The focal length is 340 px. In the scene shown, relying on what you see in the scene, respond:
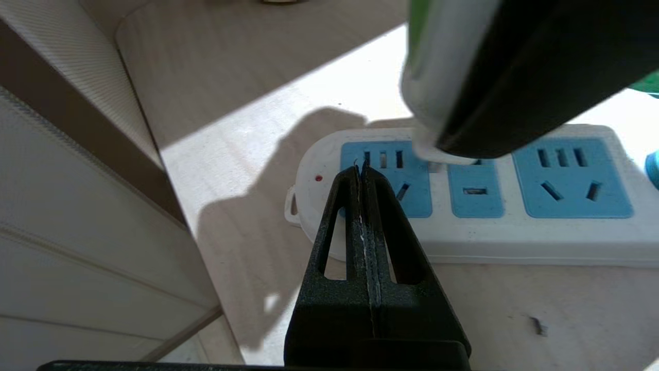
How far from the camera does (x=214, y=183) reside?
0.653ft

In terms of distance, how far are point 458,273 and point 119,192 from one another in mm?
446

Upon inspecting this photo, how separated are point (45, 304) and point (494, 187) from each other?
0.62 m

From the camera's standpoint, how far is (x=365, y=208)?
0.11 meters

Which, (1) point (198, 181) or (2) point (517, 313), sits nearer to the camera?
(2) point (517, 313)

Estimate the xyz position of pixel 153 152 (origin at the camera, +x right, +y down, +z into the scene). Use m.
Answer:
(-0.114, -0.023, 0.216)

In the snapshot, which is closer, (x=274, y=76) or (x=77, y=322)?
(x=274, y=76)

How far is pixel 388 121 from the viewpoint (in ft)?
0.67

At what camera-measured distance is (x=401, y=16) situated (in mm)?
250

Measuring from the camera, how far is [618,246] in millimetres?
121

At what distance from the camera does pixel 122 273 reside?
553mm

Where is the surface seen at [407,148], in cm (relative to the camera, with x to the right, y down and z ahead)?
(3.2, -1.7, 14.7)

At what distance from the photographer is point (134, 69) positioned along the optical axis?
9.89 inches

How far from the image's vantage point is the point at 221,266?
0.573 feet

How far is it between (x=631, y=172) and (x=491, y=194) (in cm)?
5.3

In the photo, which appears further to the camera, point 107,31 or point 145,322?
point 145,322

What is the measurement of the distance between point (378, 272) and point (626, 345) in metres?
0.12

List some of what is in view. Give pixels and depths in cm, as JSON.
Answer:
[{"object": "strip", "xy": [514, 232], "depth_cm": 12.4}]
